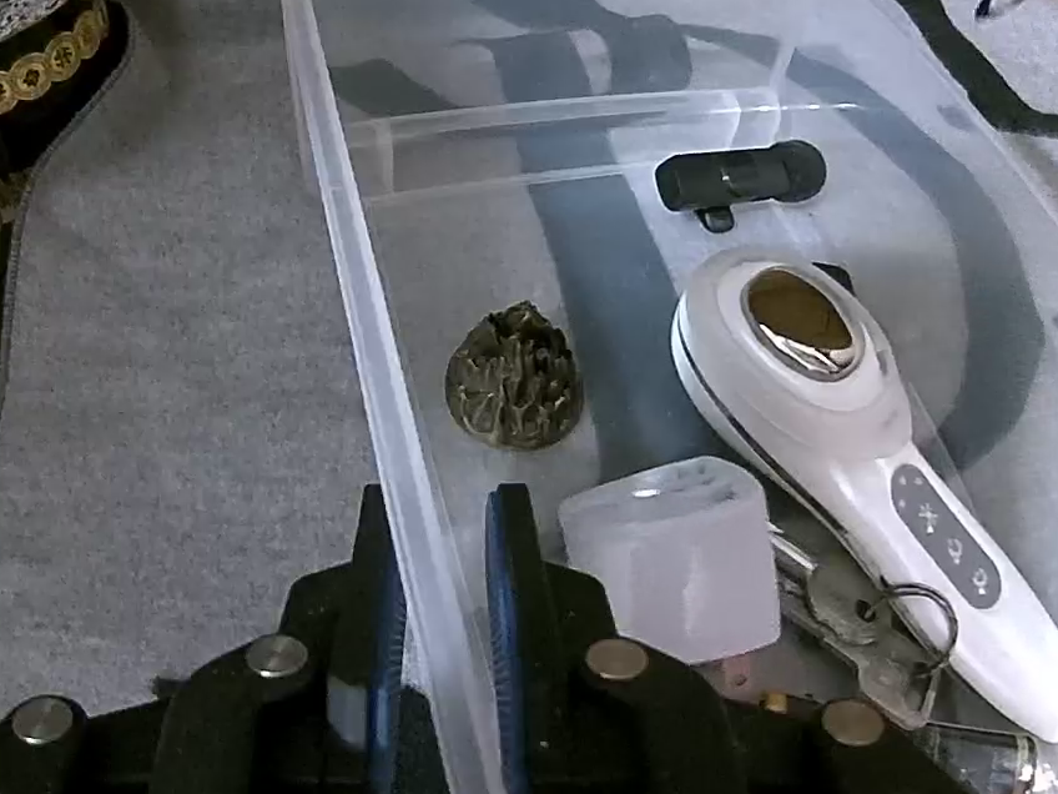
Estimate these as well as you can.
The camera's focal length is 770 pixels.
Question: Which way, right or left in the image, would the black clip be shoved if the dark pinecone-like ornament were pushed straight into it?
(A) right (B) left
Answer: A

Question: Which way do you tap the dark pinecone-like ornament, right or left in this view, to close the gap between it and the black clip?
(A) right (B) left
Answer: A

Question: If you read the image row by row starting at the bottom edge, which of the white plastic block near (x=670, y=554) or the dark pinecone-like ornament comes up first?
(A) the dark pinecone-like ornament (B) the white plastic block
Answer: B

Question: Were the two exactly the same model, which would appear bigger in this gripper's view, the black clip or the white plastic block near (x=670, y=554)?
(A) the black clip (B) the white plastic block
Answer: B

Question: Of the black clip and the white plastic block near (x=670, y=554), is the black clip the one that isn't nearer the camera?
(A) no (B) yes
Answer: B

